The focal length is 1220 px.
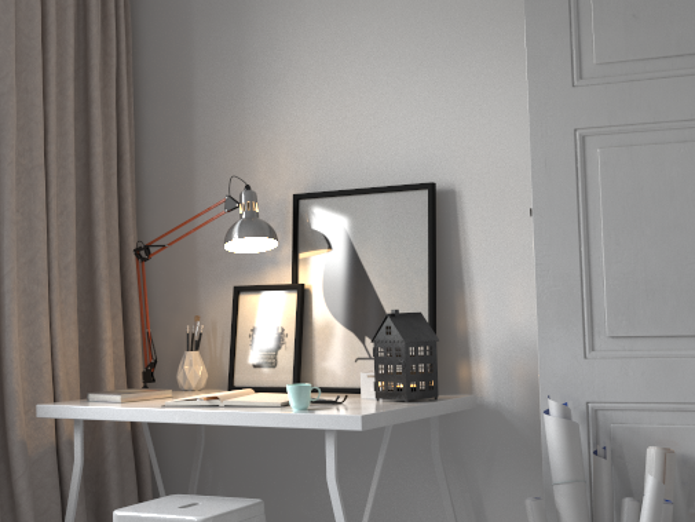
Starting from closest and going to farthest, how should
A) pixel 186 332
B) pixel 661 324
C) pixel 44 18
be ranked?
pixel 661 324
pixel 44 18
pixel 186 332

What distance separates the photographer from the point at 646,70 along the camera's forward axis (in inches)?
126

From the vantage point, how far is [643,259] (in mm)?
3180

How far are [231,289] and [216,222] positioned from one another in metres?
0.23

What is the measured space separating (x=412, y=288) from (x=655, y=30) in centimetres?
100

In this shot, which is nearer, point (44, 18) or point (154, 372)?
point (44, 18)

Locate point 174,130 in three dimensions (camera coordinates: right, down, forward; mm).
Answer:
(-593, -447, 4137)

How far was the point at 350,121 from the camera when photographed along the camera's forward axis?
377 cm

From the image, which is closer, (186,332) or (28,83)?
(28,83)

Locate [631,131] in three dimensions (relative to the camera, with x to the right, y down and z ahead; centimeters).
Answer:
(74, -34, 320)

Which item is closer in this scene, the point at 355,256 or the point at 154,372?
the point at 355,256

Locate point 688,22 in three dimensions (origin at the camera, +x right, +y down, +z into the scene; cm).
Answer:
(88, -61, 315)

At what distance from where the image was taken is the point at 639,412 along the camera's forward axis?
3.19 meters

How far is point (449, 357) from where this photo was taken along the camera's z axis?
359 centimetres

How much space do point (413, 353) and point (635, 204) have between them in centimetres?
78

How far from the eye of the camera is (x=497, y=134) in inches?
138

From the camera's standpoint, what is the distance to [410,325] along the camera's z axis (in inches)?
132

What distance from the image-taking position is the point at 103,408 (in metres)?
3.38

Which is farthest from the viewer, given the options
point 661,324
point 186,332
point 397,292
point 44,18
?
point 186,332

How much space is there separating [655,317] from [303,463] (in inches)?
49.2

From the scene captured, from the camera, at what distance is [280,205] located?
3906 millimetres

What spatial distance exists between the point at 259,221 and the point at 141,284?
1.78ft

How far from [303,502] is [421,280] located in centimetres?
83
